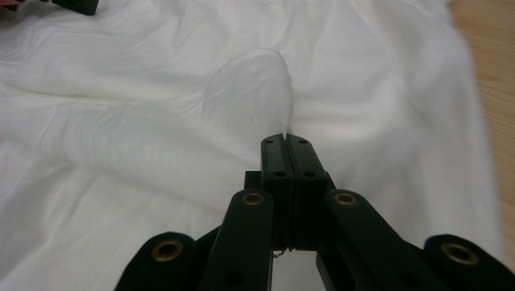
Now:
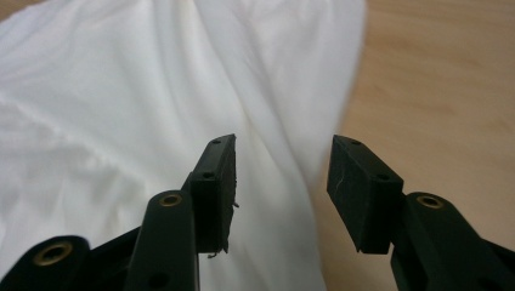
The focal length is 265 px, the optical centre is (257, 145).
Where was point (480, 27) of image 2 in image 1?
out of view
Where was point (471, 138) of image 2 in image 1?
[502, 88]
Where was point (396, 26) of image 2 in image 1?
out of view
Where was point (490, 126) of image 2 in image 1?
out of view
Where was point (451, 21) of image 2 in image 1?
out of view
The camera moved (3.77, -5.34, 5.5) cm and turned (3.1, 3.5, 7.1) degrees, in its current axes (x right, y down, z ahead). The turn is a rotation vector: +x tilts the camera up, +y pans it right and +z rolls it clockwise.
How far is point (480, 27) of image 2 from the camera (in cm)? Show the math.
Same point in image 1: out of view, so can't triangulate
Estimated depth ≈ 22.9 cm
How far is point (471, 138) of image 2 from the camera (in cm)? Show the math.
Same point in image 1: (502, 88)
Lens distortion: small
With the camera's turn undone = (502, 88) rotated by (-3.1, -3.5, -7.1) degrees = (463, 78)
Disparity in y = 78 - 138 = -60 px
Pixels from centre = 78 - 145 = -67 px
Depth = (focal length × move down - pixels from centre × move ahead) / disparity = (265 × (-5.34) - (-67) × 5.5) / (-60) = (-1415.1 - (-368.5)) / (-60) = -1046.6 / (-60) = 17.4 cm
